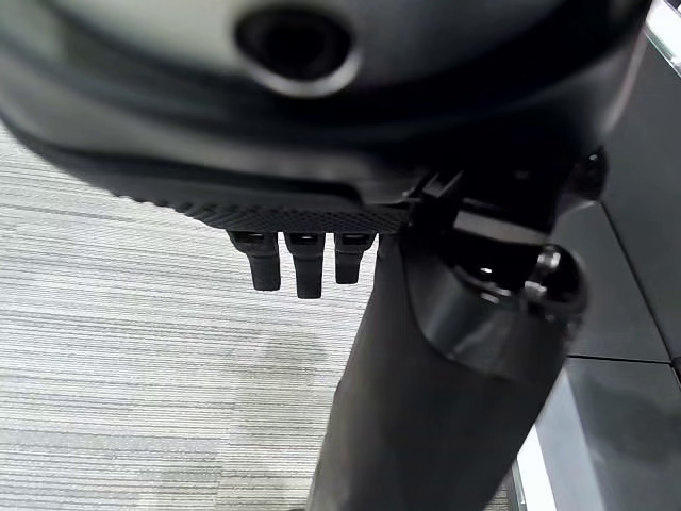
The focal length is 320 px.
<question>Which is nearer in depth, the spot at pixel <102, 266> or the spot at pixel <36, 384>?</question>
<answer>The spot at pixel <36, 384>.</answer>
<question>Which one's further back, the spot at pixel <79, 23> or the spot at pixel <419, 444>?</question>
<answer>The spot at pixel <419, 444>.</answer>
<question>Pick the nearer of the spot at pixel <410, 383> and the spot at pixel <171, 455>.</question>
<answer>The spot at pixel <410, 383>.</answer>
